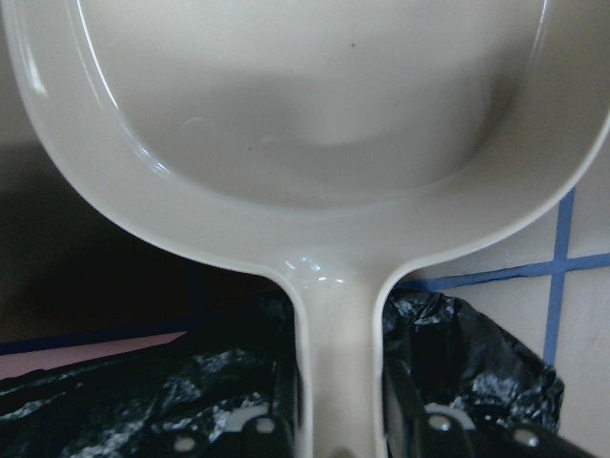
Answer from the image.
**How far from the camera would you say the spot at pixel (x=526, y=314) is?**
30.6 centimeters

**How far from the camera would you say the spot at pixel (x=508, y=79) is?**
19.7 centimeters

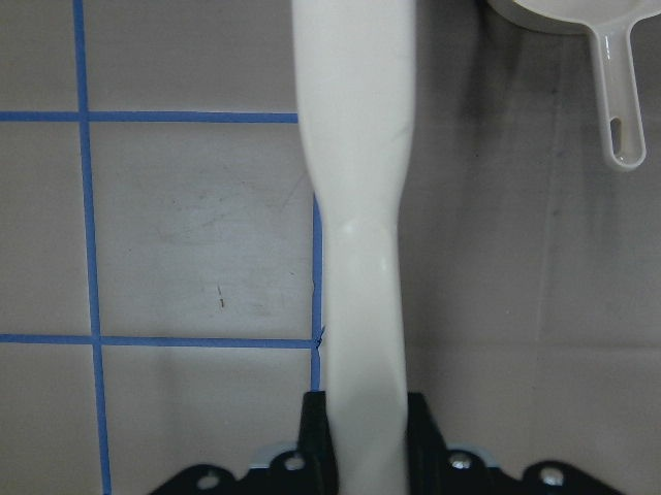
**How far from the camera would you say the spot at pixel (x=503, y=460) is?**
54.1 centimeters

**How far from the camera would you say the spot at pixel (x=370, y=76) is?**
14.6 centimeters

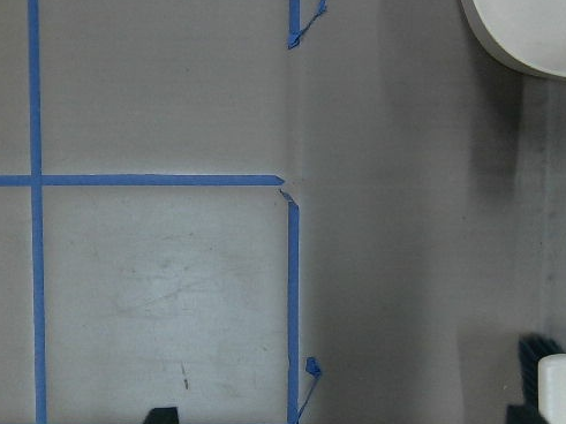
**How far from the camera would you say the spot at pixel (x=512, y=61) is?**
46.6 centimeters

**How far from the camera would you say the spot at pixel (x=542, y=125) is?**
49.8 centimeters

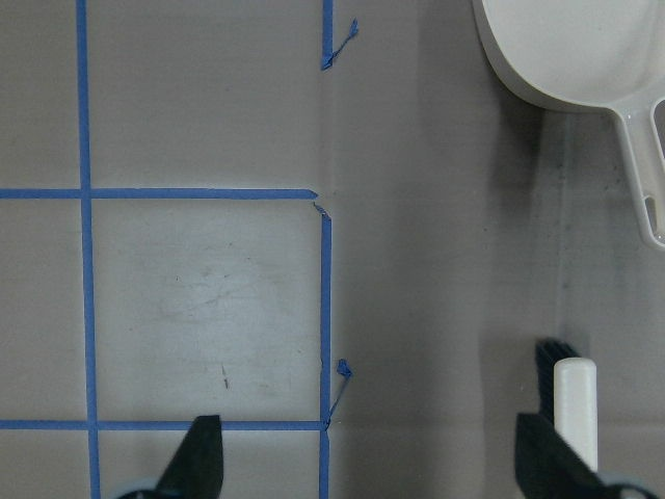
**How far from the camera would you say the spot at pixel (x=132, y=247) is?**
49.0 centimeters

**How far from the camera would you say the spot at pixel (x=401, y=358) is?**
50.0 centimeters

